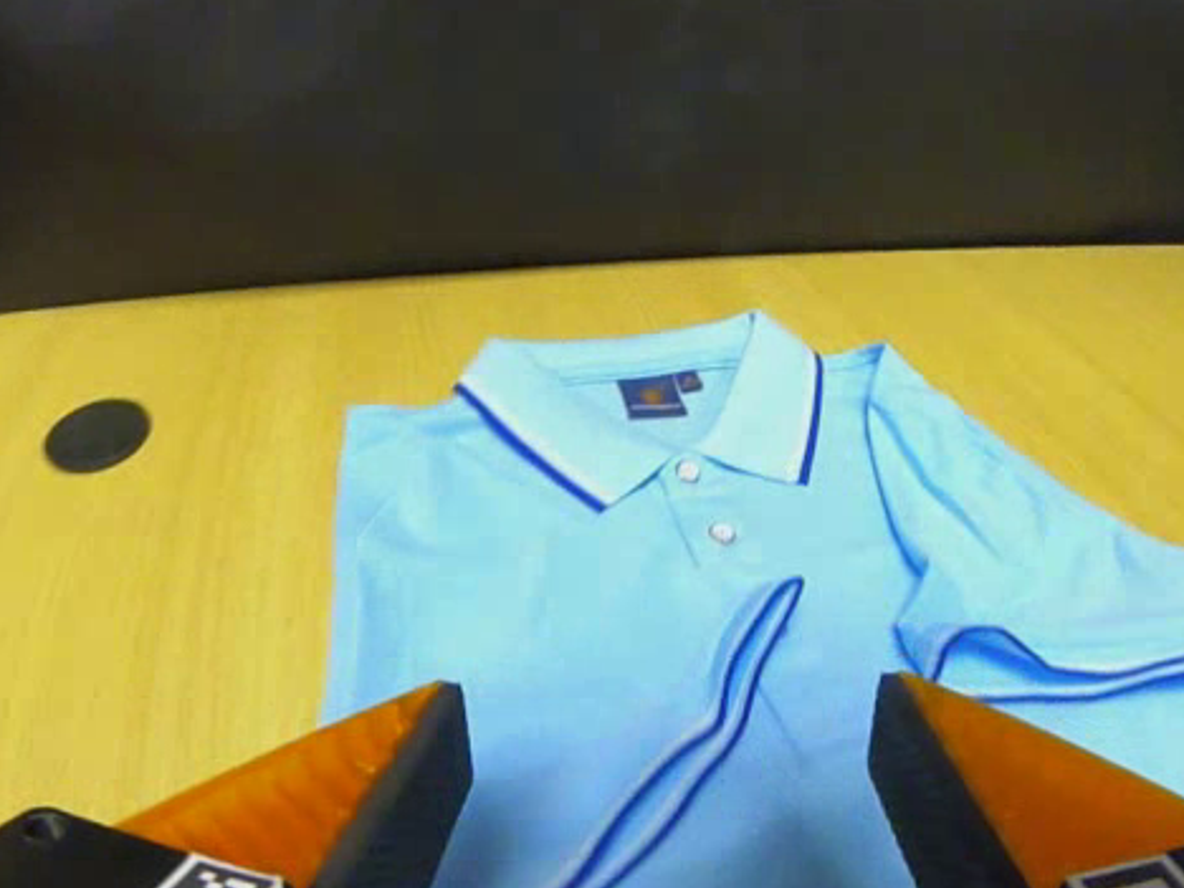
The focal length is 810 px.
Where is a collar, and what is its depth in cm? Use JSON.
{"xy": [595, 451], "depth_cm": 30.2}
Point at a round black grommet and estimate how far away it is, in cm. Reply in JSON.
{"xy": [102, 433], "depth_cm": 28.4}
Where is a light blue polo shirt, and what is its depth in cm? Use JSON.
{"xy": [696, 522], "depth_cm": 27.6}
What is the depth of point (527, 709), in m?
0.201
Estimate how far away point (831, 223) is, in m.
0.479
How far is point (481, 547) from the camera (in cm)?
25.5
